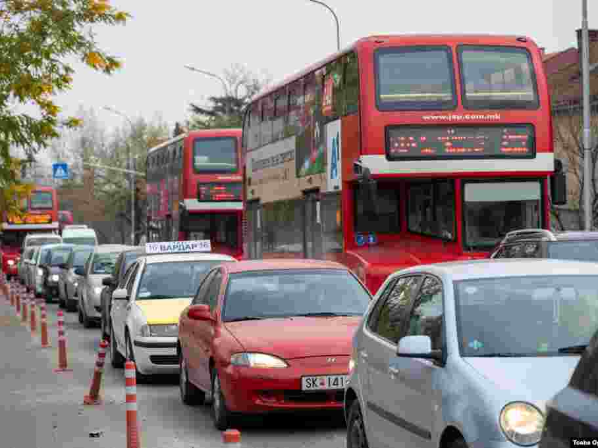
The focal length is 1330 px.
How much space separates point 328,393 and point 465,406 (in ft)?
15.5

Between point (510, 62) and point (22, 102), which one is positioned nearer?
point (510, 62)

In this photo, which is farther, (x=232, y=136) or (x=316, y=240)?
(x=232, y=136)

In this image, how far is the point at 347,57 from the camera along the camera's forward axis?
1923cm

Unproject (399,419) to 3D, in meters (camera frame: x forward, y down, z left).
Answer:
(7.64, 1.12, -0.58)

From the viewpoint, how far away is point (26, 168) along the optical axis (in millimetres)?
24554

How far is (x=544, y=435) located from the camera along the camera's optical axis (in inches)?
183

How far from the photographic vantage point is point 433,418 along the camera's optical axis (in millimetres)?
6993

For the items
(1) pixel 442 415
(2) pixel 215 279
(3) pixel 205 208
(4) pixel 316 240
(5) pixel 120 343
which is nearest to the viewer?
(1) pixel 442 415

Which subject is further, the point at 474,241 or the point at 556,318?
the point at 474,241

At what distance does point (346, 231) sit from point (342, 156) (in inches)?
42.6

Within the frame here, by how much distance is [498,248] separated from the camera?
1577 centimetres

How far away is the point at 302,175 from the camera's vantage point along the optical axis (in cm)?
2189

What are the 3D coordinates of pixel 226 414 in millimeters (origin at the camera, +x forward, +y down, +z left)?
(11511, 1642, 622)

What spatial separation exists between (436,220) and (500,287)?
11.3 metres

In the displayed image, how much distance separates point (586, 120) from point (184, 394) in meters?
16.7

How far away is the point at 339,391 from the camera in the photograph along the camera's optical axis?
11.2 metres

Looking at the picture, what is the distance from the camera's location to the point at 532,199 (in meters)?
18.3

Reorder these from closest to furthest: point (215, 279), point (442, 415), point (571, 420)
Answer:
point (571, 420) < point (442, 415) < point (215, 279)

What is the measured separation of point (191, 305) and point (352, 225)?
6.29m

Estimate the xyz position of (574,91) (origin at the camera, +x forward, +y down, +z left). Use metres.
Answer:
(54.76, -5.44, -11.33)

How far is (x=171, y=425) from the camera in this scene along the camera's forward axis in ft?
40.3

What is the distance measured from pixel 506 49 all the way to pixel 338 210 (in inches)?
132
